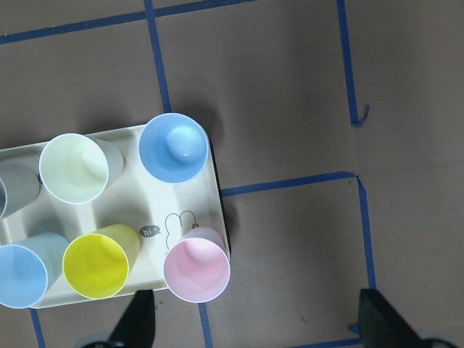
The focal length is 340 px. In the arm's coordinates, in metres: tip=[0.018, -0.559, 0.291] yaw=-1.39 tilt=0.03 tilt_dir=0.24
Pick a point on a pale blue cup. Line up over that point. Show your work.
Pale blue cup: at (27, 261)
Going straight down, the gripper lands at: (245, 200)
Error right in the image ≈ -0.270 m
Error up in the image ≈ -0.064 m
Image right, in the arm's axes = (cos(yaw), sin(yaw)) = (cos(-1.39), sin(-1.39)) = (0.180, -0.984)
Image up, in the arm's axes = (-sin(yaw), cos(yaw)) = (0.984, 0.180)
Move = error right · image right + error up · image up = -0.270 · (0.180, -0.984) + (-0.064) · (0.984, 0.180) = (-0.112, 0.254) m
Goal = tip + move = (0.018, -0.559) + (-0.112, 0.254) = (-0.094, -0.305) m
Length of the move = √((-0.112)² + 0.254²) = 0.278 m
Already lined up (within 0.02 m)? 0.278 ≥ 0.02, so no
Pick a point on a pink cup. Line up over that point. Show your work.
Pink cup: at (197, 266)
Going straight down, the gripper lands at: (245, 200)
Error right in the image ≈ -0.066 m
Error up in the image ≈ -0.087 m
Image right, in the arm's axes = (cos(yaw), sin(yaw)) = (cos(-1.39), sin(-1.39)) = (0.180, -0.984)
Image up, in the arm's axes = (-sin(yaw), cos(yaw)) = (0.984, 0.180)
Move = error right · image right + error up · image up = -0.066 · (0.180, -0.984) + (-0.087) · (0.984, 0.180) = (-0.097, 0.049) m
Goal = tip + move = (0.018, -0.559) + (-0.097, 0.049) = (-0.079, -0.510) m
Length of the move = √((-0.097)² + 0.049²) = 0.109 m
Already lined up (within 0.02 m)? 0.109 ≥ 0.02, so no
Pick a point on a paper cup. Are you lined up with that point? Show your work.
Paper cup: at (98, 260)
Going straight down, the gripper lands at: (245, 200)
Error right in the image ≈ -0.187 m
Error up in the image ≈ -0.068 m
Image right, in the arm's axes = (cos(yaw), sin(yaw)) = (cos(-1.39), sin(-1.39)) = (0.180, -0.984)
Image up, in the arm's axes = (-sin(yaw), cos(yaw)) = (0.984, 0.180)
Move = error right · image right + error up · image up = -0.187 · (0.180, -0.984) + (-0.068) · (0.984, 0.180) = (-0.101, 0.172) m
Goal = tip + move = (0.018, -0.559) + (-0.101, 0.172) = (-0.083, -0.387) m
Length of the move = √((-0.101)² + 0.172²) = 0.199 m
Lined up (within 0.02 m)? 0.199 ≥ 0.02, so no
